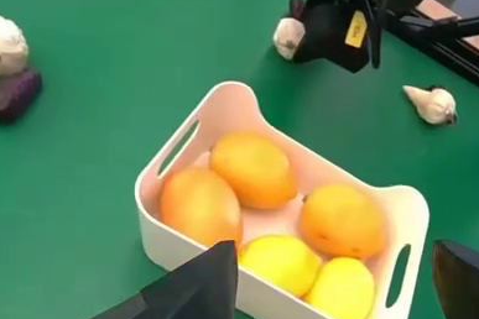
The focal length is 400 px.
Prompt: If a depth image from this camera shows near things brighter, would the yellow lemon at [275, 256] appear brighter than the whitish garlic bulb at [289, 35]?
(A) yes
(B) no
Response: (A)

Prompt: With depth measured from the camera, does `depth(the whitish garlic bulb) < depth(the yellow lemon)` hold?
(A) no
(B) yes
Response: (A)

